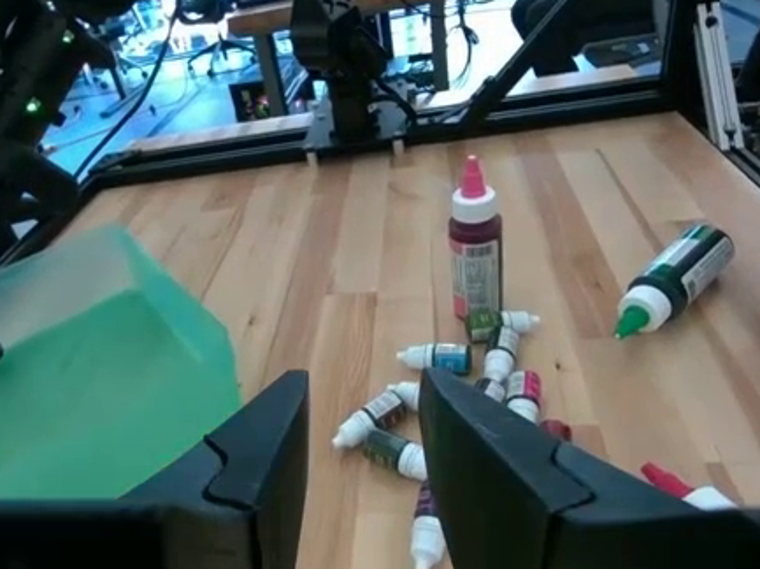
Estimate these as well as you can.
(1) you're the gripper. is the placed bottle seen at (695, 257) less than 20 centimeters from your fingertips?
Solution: no
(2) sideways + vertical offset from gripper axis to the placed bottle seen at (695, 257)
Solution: 23.6 centimeters to the right / 4.5 centimeters down
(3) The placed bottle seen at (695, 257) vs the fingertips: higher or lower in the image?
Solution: higher
